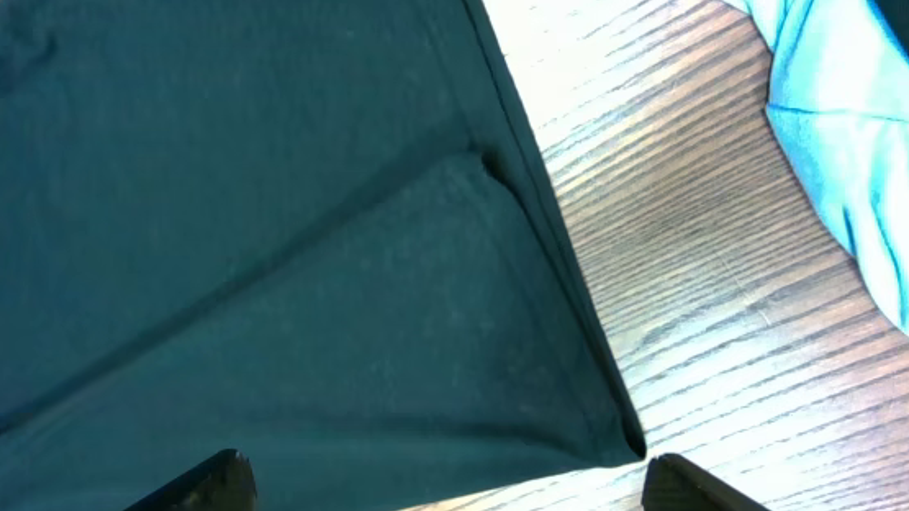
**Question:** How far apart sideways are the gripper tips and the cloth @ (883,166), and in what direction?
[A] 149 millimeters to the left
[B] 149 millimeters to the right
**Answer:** [B]

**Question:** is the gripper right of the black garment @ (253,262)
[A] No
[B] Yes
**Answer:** [B]

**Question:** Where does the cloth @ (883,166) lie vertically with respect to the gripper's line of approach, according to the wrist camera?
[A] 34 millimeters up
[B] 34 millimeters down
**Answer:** [A]

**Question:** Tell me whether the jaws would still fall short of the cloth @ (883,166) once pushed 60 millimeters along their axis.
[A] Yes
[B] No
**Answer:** [A]

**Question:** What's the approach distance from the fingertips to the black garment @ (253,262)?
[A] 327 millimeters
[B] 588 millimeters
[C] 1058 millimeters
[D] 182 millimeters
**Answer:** [D]

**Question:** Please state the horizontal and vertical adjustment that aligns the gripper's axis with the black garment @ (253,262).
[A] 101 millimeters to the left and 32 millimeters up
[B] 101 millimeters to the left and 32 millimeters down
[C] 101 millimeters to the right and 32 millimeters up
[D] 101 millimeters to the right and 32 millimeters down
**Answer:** [B]

